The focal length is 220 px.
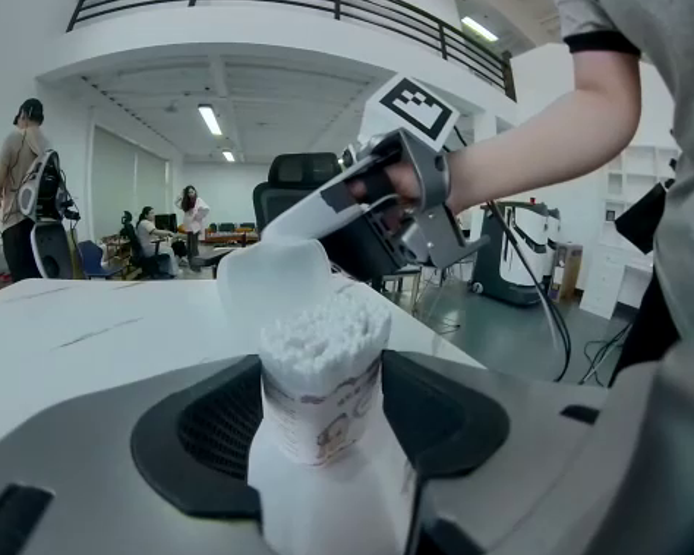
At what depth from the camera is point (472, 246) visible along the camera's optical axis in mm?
166

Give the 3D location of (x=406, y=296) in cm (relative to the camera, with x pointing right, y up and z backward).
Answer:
(64.9, -21.3, -240.9)

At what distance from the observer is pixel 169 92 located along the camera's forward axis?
1.733 meters

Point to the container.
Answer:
[322,375]

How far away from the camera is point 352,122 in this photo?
126.23 inches

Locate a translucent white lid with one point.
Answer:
[273, 274]

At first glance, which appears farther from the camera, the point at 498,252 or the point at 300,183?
the point at 498,252

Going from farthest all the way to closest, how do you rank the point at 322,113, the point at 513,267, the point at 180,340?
the point at 322,113, the point at 513,267, the point at 180,340

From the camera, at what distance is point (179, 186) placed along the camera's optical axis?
143.24 inches

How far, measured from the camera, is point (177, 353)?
183 mm

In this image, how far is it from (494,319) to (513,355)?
0.529 meters

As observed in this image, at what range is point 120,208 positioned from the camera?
234.4 cm

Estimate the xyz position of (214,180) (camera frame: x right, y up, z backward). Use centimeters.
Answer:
(-282.4, 204.3, -392.6)

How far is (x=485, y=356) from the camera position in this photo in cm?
143.2

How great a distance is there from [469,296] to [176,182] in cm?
557.8

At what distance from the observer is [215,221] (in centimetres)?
423.4

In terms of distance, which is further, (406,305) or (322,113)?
(322,113)

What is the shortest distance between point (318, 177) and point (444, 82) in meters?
2.313

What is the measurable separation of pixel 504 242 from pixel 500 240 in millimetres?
66
